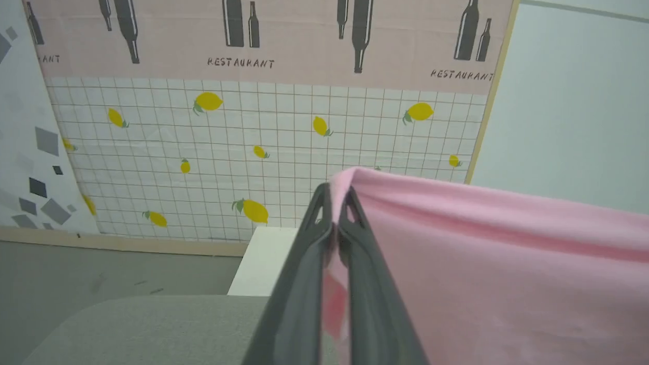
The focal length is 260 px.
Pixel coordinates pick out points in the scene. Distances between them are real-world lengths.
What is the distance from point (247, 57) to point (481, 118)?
0.612 meters

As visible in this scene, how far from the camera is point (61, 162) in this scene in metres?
0.702

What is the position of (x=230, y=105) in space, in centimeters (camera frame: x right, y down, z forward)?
(-24.0, -19.7, 64.4)

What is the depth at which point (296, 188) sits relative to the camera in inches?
29.59

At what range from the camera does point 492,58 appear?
0.599 meters

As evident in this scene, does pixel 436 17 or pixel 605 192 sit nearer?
pixel 436 17

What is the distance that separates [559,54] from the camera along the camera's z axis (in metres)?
0.712

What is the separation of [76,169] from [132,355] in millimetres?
710

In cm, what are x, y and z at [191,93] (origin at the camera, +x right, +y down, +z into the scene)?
(-33.5, -22.5, 63.0)

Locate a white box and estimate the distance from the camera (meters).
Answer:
(263, 260), 0.682 meters

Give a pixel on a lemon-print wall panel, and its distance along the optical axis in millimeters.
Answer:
(252, 151), 699 millimeters

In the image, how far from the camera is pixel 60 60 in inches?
23.11

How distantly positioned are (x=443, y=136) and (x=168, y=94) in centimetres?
71.9

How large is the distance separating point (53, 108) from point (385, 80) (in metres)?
0.871

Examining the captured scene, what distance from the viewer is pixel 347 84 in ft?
2.051

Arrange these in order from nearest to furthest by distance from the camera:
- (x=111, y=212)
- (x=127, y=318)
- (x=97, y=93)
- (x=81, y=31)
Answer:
(x=127, y=318) → (x=81, y=31) → (x=97, y=93) → (x=111, y=212)

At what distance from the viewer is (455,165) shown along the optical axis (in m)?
0.714

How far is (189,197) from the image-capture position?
30.05 inches

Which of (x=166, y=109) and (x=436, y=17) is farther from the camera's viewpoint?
(x=166, y=109)
